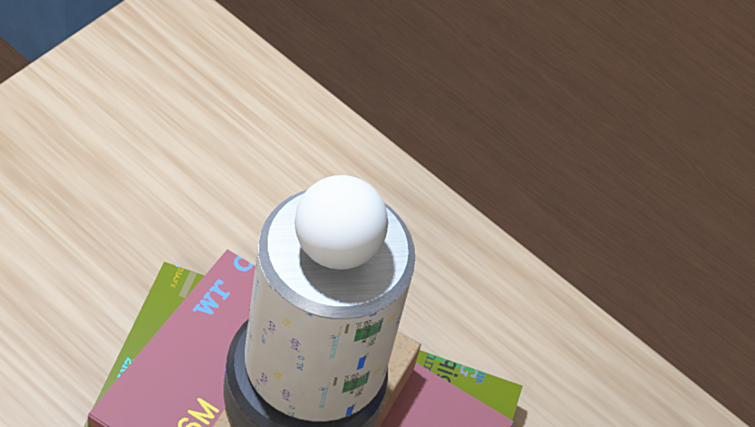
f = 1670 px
(1) Give me the depth of point <237, 315>. Use a full sentence.
Solution: The estimated depth of point <237, 315> from the camera is 955 mm.
(2) Between point <425, 392> and the ball located at <341, 222>, what's closest to the camera? Use a full sentence.
Solution: Between point <425, 392> and the ball located at <341, 222>, the lens is nearest to the ball located at <341, 222>.
(3) Point <586, 113> and the can located at <323, 320>: which of them is farther from the lens? Use a full sentence.
Solution: From the camera's viewpoint, the farther of point <586, 113> and the can located at <323, 320> is point <586, 113>.
(4) Measure how far the ball located at <341, 222> and point <170, 379> are from each other. Use a full sentence.
Solution: Point <170, 379> lies at a distance from the ball located at <341, 222> of about 229 mm.
(5) Now determine: point <116, 382> or point <374, 312>, which is farther from the camera? Use a full sentence.
Solution: Out of point <116, 382> and point <374, 312>, the one further from the camera is point <116, 382>.
(6) Estimate the camera's range to point <170, 379>. Use a full sentence.
Solution: Relative to the camera, point <170, 379> sits at a depth of 926 mm.
